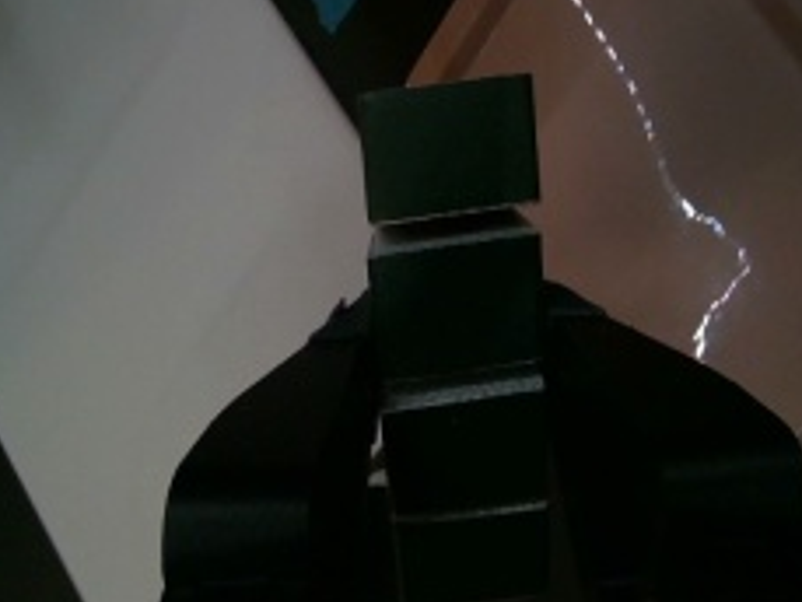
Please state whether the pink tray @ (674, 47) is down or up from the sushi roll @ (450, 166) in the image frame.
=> Up.
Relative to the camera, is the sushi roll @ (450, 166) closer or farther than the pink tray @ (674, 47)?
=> Closer.
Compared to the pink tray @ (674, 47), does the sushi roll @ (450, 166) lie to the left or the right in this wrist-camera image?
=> Left.
